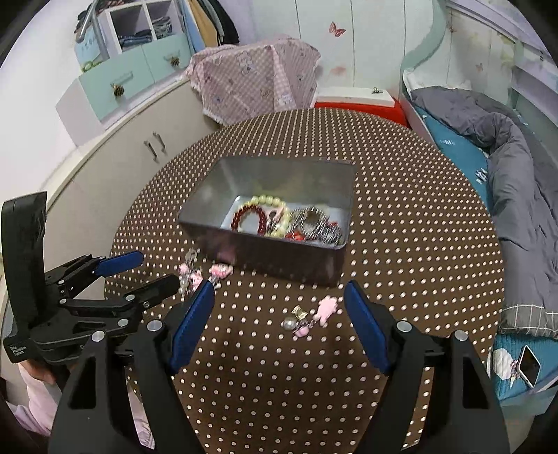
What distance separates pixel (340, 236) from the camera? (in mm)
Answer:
209
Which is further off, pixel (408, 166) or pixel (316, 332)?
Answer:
pixel (408, 166)
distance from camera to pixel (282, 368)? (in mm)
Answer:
147
